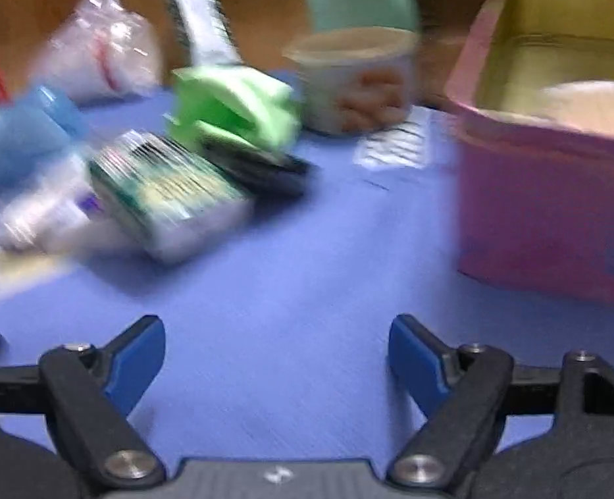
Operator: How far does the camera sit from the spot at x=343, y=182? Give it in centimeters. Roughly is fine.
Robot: 25 cm
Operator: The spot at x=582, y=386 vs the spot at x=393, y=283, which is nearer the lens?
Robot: the spot at x=582, y=386
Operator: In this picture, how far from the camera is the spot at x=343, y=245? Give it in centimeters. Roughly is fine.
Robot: 21 cm
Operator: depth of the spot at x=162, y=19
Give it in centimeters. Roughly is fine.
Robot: 49 cm
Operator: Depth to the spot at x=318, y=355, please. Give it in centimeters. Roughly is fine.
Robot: 17 cm
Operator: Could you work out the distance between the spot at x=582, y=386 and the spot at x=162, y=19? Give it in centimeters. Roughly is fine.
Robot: 55 cm
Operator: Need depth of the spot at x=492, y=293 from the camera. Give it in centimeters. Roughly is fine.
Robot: 18 cm
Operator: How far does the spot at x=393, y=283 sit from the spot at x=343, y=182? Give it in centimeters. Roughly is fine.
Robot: 8 cm
